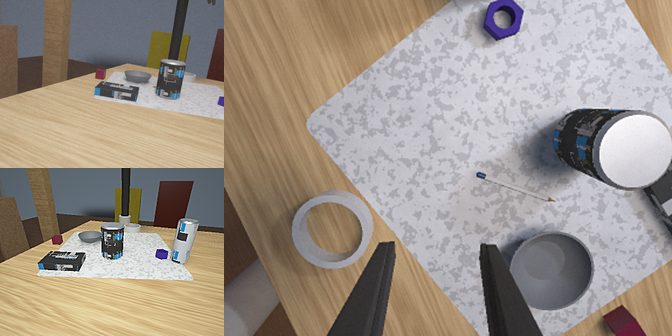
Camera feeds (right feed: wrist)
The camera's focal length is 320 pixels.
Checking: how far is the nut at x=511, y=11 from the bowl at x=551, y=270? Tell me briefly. 32.3 cm
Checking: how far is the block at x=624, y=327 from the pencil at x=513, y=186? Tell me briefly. 22.5 cm
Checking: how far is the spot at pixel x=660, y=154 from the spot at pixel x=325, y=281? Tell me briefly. 40.8 cm
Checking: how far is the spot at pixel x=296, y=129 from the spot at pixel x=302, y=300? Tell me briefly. 22.5 cm
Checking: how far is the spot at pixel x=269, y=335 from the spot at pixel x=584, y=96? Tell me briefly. 169.0 cm
